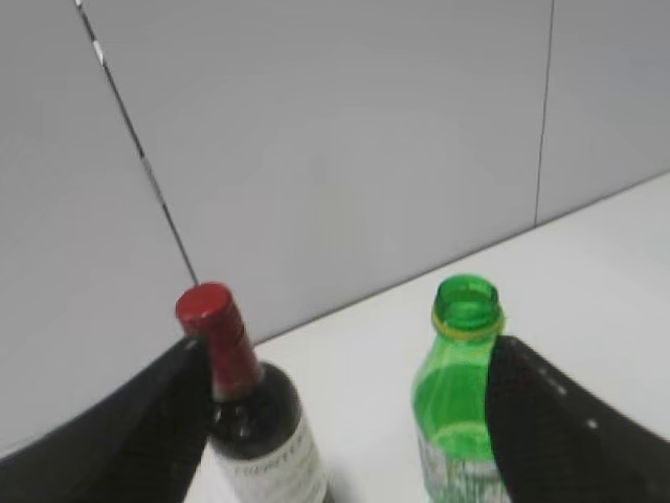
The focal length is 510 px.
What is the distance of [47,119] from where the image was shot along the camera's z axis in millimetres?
376

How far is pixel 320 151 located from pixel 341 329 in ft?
0.597

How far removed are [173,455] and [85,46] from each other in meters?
0.349

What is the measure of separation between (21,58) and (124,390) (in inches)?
13.65

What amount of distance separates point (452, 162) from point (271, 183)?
0.643 ft

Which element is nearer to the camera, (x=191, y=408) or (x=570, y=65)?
(x=191, y=408)

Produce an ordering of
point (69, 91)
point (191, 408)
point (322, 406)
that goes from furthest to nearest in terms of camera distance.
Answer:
1. point (322, 406)
2. point (69, 91)
3. point (191, 408)

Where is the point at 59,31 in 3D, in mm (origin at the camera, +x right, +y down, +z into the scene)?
(-189, -138, 351)

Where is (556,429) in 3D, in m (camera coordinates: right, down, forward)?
(0.036, 0.032, 0.086)

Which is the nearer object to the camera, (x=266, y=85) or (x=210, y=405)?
(x=210, y=405)

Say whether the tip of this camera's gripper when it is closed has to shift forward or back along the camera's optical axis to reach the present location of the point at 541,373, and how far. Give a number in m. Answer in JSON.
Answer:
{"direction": "back", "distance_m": 0.022}

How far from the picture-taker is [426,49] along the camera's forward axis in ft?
1.527

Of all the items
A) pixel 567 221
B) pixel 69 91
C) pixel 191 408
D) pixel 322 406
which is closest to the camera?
pixel 191 408

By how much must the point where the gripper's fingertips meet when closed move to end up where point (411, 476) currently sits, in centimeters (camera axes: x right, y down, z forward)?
(5.4, 15.1, 27.7)

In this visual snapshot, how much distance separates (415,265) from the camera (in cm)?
59.8

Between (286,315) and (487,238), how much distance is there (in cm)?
25.7

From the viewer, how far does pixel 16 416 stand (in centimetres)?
49.1

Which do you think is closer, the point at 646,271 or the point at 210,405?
the point at 210,405

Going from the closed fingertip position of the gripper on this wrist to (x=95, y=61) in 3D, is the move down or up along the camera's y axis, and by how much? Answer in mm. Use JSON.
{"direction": "up", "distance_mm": 157}

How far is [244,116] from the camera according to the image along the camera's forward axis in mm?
432

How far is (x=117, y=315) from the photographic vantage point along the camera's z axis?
0.486m

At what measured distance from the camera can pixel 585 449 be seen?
0.076 metres

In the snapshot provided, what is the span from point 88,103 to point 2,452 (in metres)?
0.338

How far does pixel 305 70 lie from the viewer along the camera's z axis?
43.2 cm

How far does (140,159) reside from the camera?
1.370 ft

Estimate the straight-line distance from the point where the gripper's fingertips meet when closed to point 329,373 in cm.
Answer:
37.6

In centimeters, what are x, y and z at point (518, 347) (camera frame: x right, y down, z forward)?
(3.8, 2.4, 11.0)
